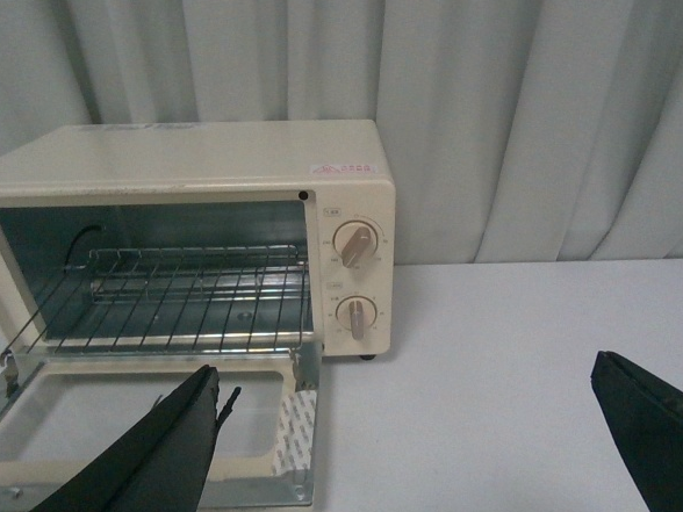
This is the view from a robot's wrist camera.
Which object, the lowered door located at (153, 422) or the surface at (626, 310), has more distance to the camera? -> The surface at (626, 310).
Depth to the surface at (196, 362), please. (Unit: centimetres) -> 38.0 centimetres.
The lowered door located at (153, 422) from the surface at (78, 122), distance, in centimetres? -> 51.2 centimetres.
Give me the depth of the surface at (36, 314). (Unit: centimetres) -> 38.8 centimetres.
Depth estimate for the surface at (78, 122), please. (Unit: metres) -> 0.495 metres.
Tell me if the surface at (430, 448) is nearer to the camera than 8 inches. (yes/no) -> No.
